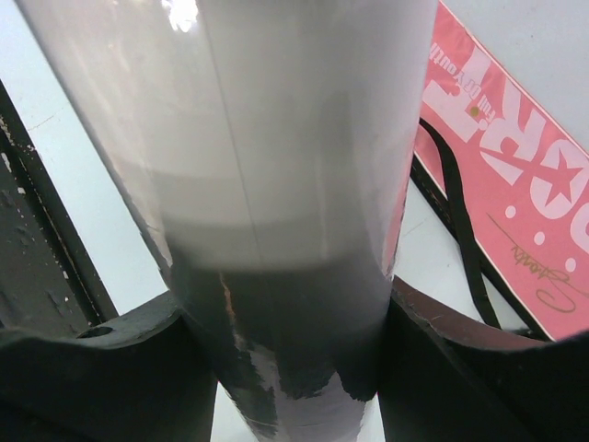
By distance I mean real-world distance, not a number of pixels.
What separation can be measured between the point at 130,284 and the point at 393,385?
0.944 feet

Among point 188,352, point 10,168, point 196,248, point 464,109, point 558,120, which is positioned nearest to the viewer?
point 196,248

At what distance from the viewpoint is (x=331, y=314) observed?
0.248 feet

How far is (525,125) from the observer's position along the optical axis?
0.440m

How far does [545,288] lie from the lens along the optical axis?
467 millimetres

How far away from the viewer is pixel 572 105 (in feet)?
1.579

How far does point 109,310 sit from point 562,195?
0.549m

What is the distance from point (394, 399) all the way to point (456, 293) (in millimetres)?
388

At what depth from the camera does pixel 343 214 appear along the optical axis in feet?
0.203

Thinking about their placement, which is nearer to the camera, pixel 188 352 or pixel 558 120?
pixel 188 352

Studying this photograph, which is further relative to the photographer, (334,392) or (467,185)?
(467,185)

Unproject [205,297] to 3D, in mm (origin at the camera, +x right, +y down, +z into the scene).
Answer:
(-19, 15, 74)

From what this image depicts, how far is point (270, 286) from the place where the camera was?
6.7 cm

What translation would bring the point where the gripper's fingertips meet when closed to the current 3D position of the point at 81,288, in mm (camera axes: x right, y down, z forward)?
(-188, 40, 161)

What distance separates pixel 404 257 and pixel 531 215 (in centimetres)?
18.9

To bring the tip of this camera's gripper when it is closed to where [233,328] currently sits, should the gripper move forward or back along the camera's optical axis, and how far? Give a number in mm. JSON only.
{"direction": "back", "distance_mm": 72}

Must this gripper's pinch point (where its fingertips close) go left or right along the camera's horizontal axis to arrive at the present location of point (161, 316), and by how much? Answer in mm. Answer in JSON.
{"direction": "left", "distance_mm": 31}

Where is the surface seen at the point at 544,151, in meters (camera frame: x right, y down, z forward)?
(0.310, -0.091, 0.449)

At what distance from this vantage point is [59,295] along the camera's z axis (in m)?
0.303

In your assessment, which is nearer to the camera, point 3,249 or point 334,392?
point 334,392

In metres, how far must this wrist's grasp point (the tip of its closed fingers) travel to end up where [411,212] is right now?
0.297

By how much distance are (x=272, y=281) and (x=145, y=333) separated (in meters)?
0.029

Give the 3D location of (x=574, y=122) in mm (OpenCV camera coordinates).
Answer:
(376, -136, 484)

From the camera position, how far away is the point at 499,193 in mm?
439

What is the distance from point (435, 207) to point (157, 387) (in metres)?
0.401

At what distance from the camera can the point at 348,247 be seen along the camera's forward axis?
6.7cm

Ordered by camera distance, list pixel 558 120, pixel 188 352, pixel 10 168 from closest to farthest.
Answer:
pixel 188 352 → pixel 10 168 → pixel 558 120
